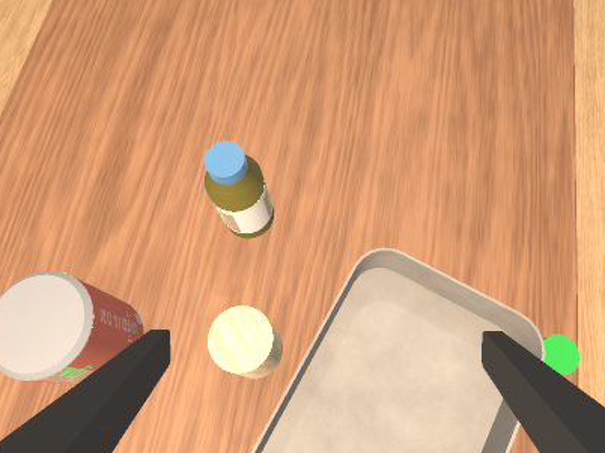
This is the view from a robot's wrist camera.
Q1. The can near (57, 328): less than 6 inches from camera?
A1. no

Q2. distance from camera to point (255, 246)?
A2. around 18.9 inches

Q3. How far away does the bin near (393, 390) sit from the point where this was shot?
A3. around 16.9 inches

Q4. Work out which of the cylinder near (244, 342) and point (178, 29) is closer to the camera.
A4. the cylinder near (244, 342)

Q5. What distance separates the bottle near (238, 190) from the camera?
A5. around 15.5 inches

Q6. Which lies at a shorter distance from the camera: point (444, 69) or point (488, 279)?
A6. point (488, 279)

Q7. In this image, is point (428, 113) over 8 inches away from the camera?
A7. yes

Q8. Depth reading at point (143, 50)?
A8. around 22.1 inches

